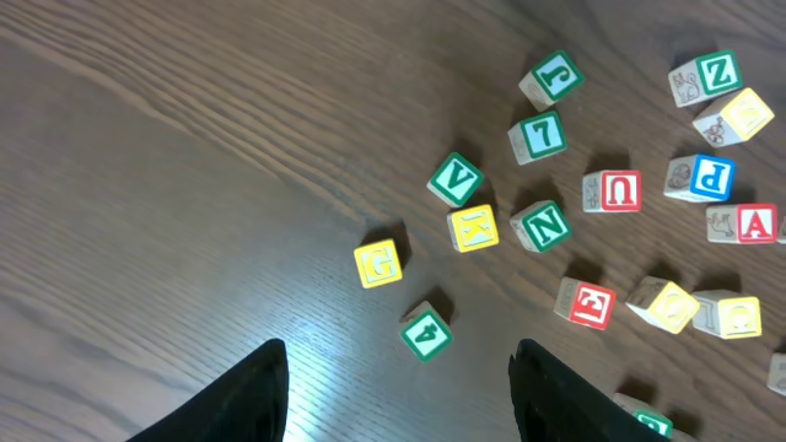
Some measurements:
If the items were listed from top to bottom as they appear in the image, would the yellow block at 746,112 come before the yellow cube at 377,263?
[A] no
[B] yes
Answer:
B
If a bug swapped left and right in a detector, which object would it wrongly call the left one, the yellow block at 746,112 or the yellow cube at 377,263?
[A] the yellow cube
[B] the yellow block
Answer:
B
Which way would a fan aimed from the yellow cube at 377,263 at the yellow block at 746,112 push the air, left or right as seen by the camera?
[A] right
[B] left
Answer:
A
